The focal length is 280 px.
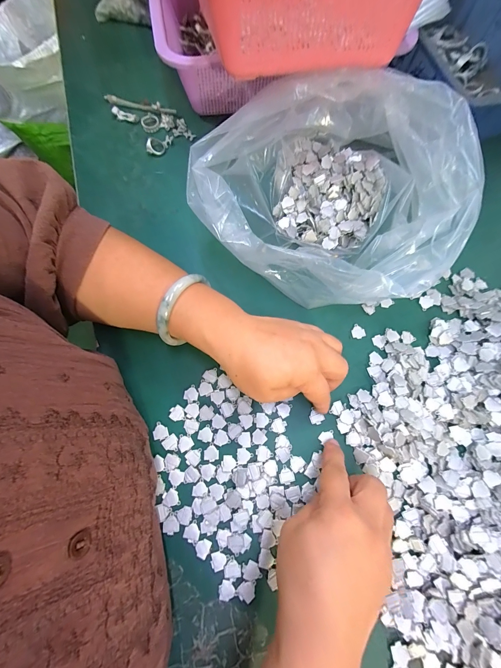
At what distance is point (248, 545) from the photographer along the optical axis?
0.789 ft

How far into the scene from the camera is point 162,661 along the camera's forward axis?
181 millimetres

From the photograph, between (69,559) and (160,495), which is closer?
(69,559)

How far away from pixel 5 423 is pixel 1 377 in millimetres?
24

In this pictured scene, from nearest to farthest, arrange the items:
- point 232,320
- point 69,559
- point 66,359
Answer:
point 69,559
point 66,359
point 232,320

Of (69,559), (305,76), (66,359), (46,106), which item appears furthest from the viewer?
(46,106)

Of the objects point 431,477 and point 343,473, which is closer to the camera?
point 343,473

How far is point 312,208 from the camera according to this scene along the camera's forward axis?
30.8cm

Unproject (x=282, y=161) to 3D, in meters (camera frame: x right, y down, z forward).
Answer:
(0.037, -0.201, 0.324)

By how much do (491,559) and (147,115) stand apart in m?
0.597

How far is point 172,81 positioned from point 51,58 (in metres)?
0.310

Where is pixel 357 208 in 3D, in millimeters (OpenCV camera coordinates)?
(117, -137, 302)

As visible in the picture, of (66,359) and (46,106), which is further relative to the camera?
(46,106)

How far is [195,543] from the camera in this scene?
0.240 m

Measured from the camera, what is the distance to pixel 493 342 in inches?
11.20

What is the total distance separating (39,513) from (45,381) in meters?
0.070

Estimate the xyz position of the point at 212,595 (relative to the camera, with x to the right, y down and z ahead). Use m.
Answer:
(-0.031, 0.217, 0.231)

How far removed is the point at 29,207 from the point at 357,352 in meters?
0.319

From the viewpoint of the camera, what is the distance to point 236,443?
0.869 ft

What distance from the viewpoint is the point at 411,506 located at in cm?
25.1

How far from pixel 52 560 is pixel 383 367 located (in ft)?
0.959

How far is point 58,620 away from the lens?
137 mm

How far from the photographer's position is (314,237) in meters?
0.306
